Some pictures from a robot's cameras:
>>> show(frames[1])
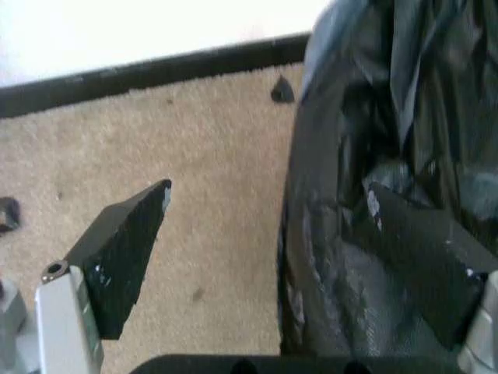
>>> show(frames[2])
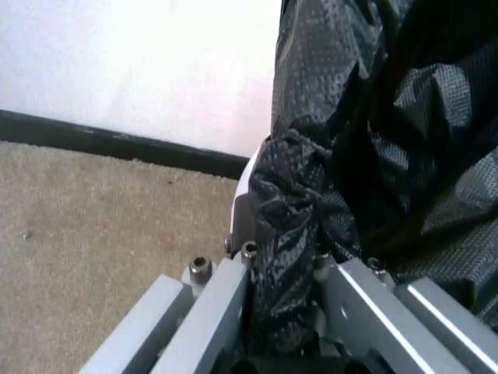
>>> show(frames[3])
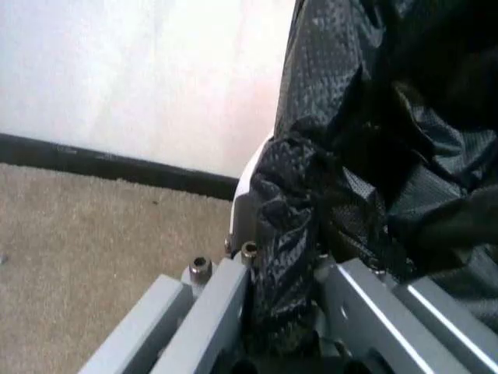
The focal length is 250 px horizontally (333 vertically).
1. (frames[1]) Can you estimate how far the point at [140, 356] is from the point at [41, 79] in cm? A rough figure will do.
~41 cm
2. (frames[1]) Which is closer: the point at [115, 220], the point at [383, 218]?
Pretty sure it's the point at [115, 220].
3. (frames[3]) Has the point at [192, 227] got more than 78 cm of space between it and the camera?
No
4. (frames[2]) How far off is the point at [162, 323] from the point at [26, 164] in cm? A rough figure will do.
About 56 cm apart.
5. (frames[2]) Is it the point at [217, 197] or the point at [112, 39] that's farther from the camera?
The point at [217, 197], by depth.
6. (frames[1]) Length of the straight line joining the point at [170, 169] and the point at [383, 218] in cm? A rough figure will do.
41 cm
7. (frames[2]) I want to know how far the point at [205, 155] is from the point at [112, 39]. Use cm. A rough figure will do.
It's about 22 cm.
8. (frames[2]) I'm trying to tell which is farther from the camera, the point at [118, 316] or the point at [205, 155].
The point at [205, 155] is farther.
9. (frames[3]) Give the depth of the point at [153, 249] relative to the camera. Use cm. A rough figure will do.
47 cm or so.
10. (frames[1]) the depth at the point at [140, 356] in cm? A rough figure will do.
It's about 38 cm away.
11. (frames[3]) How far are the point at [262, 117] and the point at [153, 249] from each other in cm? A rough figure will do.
Just about 27 cm.
